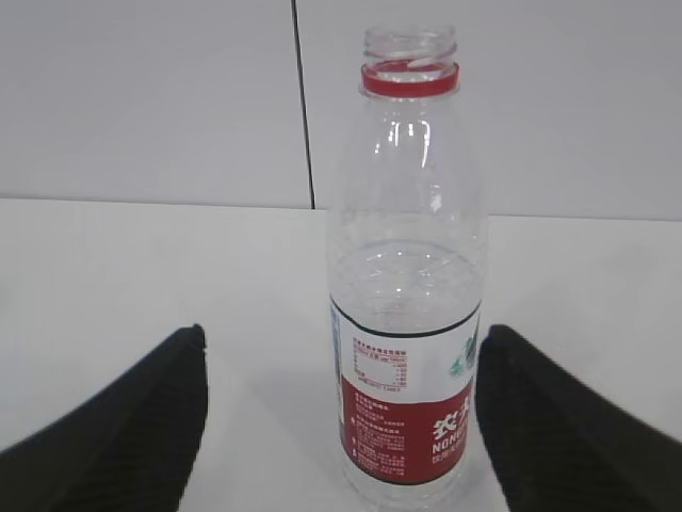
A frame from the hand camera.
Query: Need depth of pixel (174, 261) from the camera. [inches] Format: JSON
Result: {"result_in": 18.5}
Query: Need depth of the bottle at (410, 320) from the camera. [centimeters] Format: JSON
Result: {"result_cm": 18.9}
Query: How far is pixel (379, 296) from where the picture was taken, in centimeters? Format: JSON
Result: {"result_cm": 18.9}
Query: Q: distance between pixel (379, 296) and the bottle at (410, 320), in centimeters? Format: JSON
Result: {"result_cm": 1.4}
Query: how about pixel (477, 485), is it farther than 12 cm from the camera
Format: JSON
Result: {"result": true}
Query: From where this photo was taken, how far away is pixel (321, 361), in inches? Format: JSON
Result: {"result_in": 14.0}
